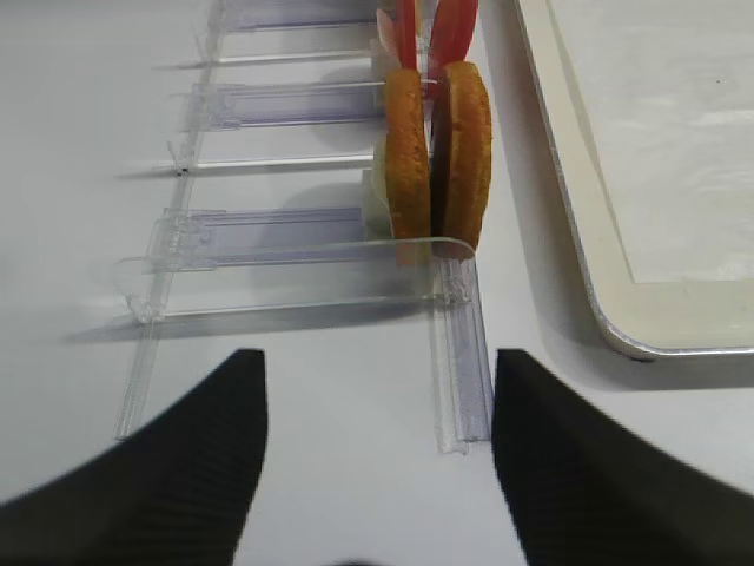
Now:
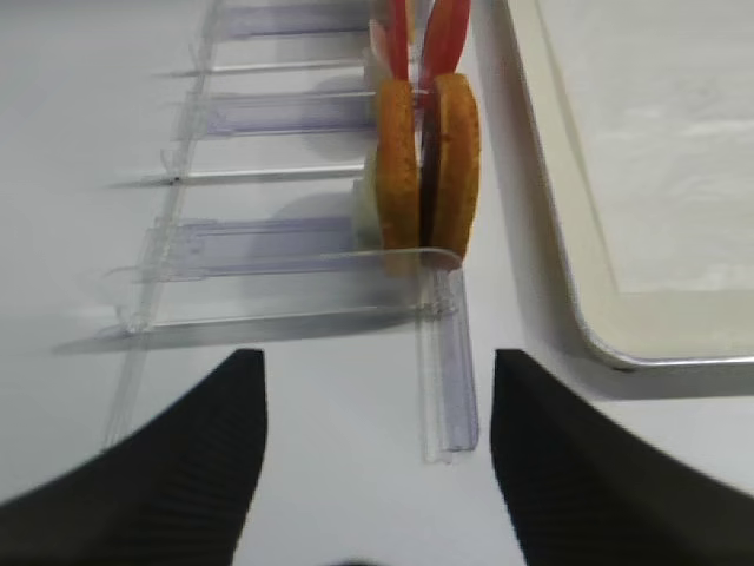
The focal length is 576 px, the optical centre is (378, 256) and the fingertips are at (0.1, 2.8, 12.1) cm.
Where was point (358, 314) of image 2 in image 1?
[370, 304]
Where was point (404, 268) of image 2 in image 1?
[415, 257]
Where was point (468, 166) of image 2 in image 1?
[480, 155]
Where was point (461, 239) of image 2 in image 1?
[473, 229]
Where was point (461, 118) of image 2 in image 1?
[472, 106]
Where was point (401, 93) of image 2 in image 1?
[409, 82]
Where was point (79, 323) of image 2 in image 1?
[88, 313]
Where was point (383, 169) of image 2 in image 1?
[392, 158]
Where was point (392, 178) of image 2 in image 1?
[402, 167]
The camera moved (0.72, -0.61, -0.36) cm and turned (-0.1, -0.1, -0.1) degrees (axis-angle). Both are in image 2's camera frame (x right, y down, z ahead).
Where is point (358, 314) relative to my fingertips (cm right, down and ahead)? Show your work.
In image 1: (370, 304)
Lens distortion: small
Without the rotation = (370, 304) rotated by (0.1, 0.1, 0.1) degrees = (371, 303)
Disparity in x = 371 - 358 = 13 px
Pixels from centre = 371 - 378 = -7 px
Depth = (focal length * move right - pixels from centre * move ahead) / disparity = (576 * 0.72 - (-7) * (-0.36)) / 13 = (414.72 - 2.52) / 13 = 412.2 / 13 = 31.7 cm
Right of the camera = (x - centre x) * depth / focal length = (358 - 378) * 31.7 / 576 = -1.1 cm
Down from the camera = (y - centre y) * depth / focal length = (314 - 256) * 31.7 / 576 = 3.2 cm
From the fingertips = (right, down, depth) - fingertips = (-1.1, 3.2, 31.7) - (0.1, 2.8, 12.1) = (-1.2, 0.4, 19.6) cm
Would closing now pinch that exact spot? no
